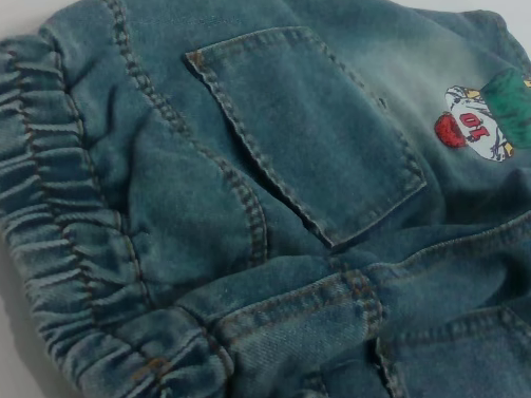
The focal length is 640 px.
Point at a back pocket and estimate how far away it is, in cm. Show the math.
Location: (318, 136)
Edge pixels: (252, 33), (378, 221)
Size in the image = sqrt((378 - 252)**2 + (221 - 33)**2) = 226 px
Real size ~ 12.0 cm
Depth = focal length * real size / size in the image = 640 * 12.0 / 226 = 34.0 cm
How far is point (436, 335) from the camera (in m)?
0.292
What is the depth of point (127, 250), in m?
0.226
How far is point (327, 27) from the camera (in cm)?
39.7
